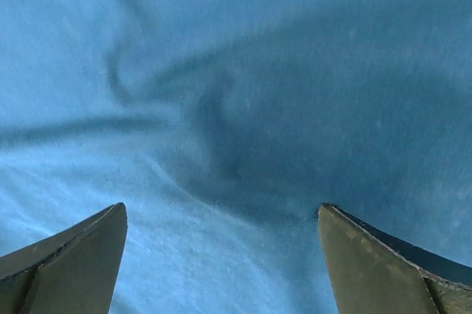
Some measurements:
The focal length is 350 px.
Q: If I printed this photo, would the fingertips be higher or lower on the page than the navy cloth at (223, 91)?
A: lower
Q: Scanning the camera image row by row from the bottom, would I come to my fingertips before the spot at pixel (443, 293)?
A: no
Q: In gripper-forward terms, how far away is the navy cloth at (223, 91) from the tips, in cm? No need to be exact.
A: 3 cm
